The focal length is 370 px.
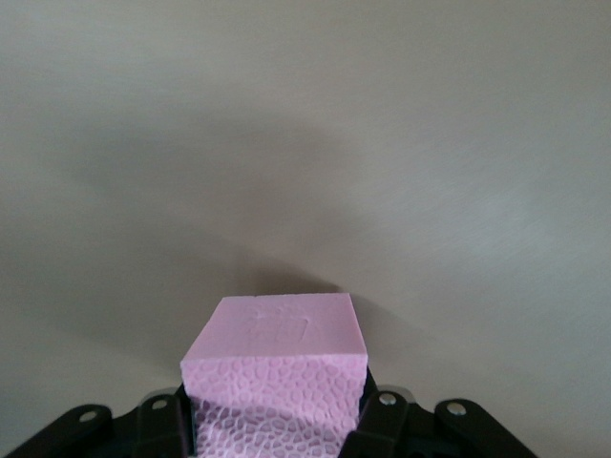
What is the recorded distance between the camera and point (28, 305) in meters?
0.191

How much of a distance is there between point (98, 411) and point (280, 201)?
0.109 metres

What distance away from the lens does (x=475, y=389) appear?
0.618 ft

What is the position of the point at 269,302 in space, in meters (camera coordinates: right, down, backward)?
(-0.016, 0.031, -0.158)

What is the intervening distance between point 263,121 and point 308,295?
8.3 centimetres

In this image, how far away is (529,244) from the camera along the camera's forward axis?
0.578ft

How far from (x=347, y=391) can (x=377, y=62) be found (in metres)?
0.138

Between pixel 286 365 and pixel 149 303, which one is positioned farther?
pixel 149 303

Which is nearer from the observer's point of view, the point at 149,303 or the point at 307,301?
the point at 307,301

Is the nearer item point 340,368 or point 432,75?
point 340,368

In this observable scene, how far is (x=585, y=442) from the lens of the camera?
190 millimetres

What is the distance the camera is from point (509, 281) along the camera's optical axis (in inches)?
7.06

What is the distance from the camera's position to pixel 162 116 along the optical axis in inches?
6.86

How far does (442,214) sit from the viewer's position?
6.91 inches

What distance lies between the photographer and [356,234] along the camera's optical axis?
0.179 m

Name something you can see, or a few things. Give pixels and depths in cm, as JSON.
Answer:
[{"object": "pink block", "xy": [277, 366], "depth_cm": 11.4}]

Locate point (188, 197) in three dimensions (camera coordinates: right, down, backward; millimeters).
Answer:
(-58, -16, -180)

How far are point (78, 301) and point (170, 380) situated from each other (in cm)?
6.3
